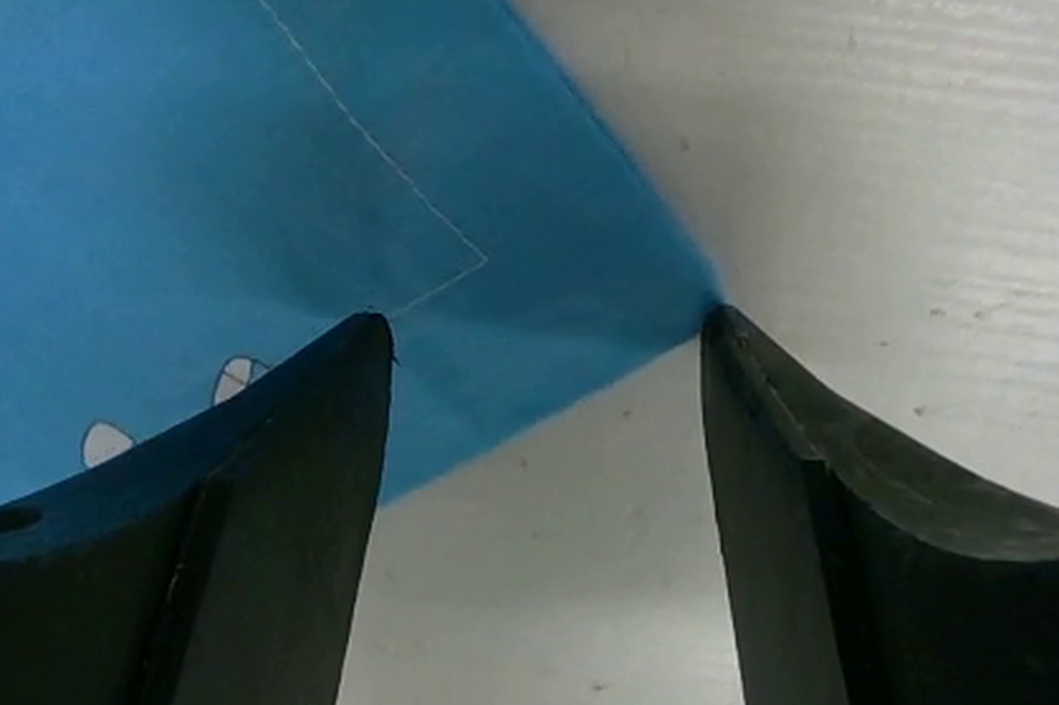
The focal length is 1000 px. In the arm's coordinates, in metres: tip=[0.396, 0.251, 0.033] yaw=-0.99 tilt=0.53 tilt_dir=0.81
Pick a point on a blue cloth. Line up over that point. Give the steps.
Blue cloth: at (256, 114)
Spot straight below the gripper: (547, 323)
Error right in the image ≈ -0.040 m
Error up in the image ≈ 0.034 m
Image right, in the arm's axes = (cos(yaw), sin(yaw)) = (cos(-0.99), sin(-0.99)) = (0.549, -0.836)
Image up, in the arm's axes = (-sin(yaw), cos(yaw)) = (0.836, 0.549)
Move = error right × image right + error up × image up = -0.040 × (0.549, -0.836) + 0.034 × (0.836, 0.549) = (0.006, 0.052) m
Target = tip + move = (0.396, 0.251) + (0.006, 0.052) = (0.402, 0.303) m
Length of the move = √(0.006² + 0.052²) = 0.052 m
Lined up before the move (within 0.02 m)? 0.052 ≥ 0.02, so no
